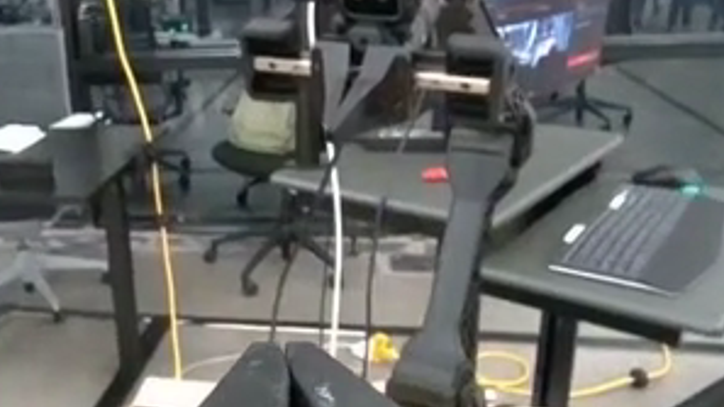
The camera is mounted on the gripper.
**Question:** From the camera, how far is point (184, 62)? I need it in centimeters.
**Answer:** 365.4 cm

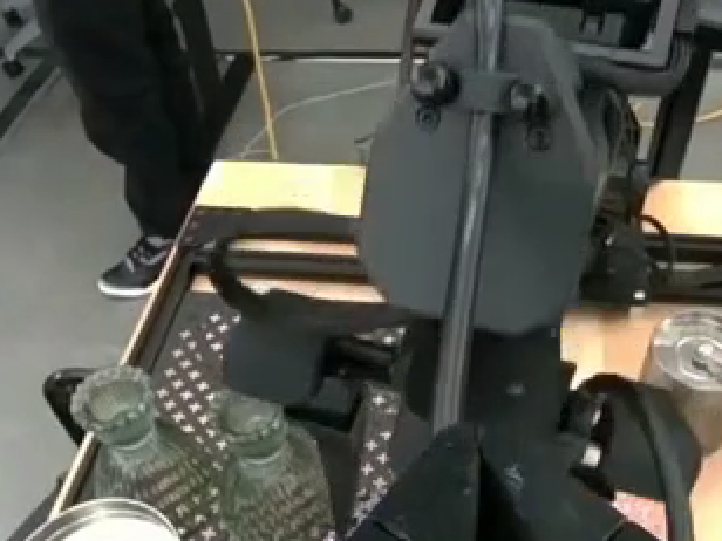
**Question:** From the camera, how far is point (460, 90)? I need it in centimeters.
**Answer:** 18.8 cm

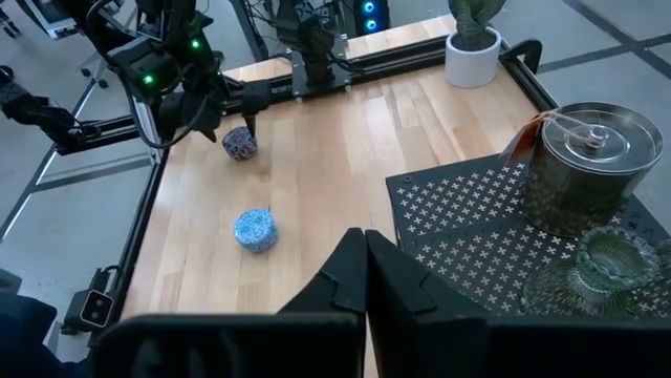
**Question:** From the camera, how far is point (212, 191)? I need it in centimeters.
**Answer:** 62.2 cm

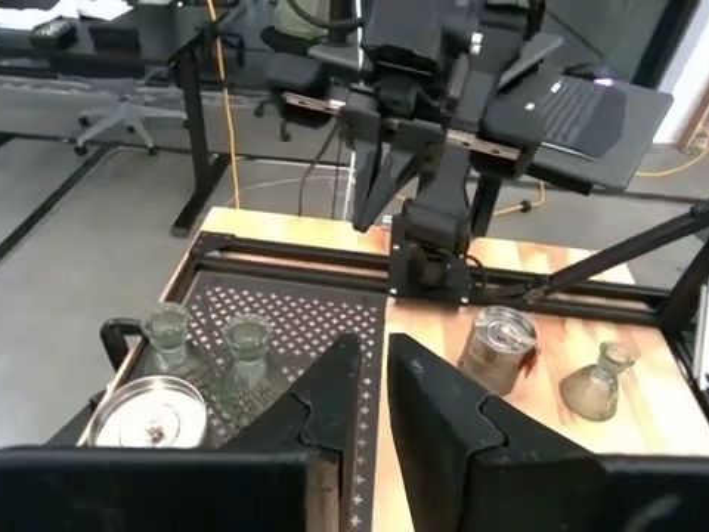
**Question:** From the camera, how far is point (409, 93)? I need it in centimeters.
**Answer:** 32.1 cm

